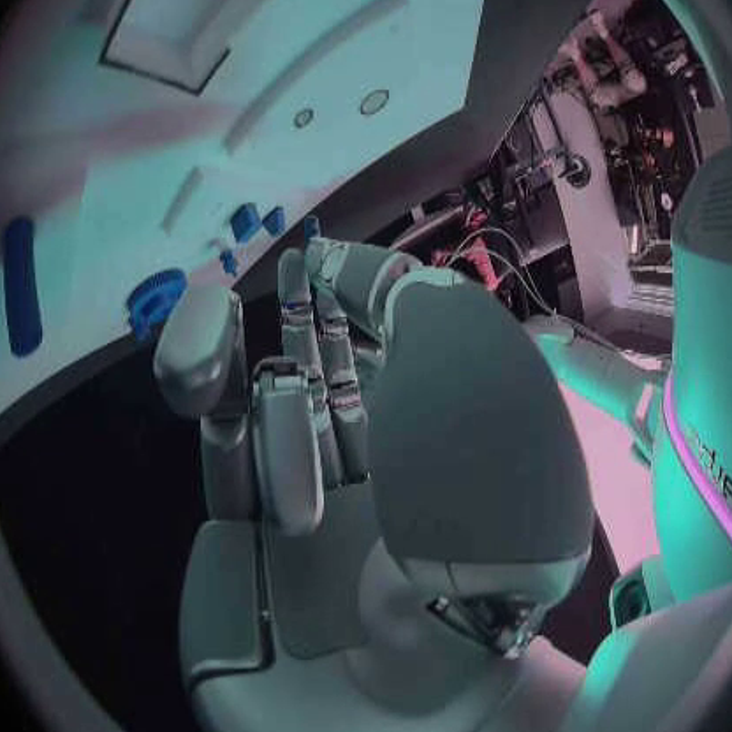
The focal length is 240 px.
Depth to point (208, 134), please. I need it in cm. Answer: That's 8 cm.
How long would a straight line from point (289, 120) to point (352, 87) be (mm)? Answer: About 40 mm, straight-line.
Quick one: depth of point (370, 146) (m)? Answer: That's 0.18 m.
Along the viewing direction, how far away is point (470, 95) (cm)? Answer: Approximately 15 cm.
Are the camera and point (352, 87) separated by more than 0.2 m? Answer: No.
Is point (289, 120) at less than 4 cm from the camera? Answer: No.
